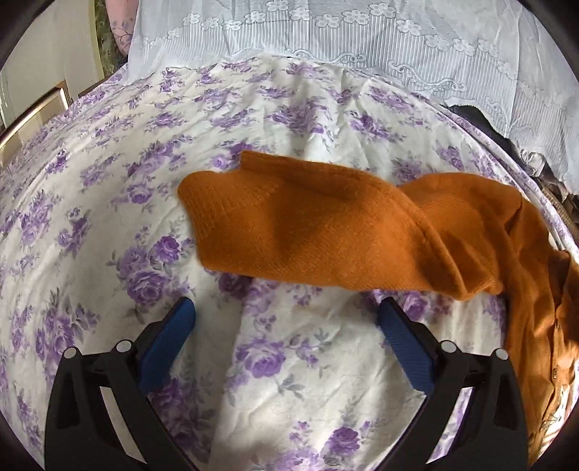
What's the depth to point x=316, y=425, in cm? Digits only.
6.6
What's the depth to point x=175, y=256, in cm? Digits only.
10.8
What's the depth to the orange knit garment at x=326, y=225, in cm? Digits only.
9.0
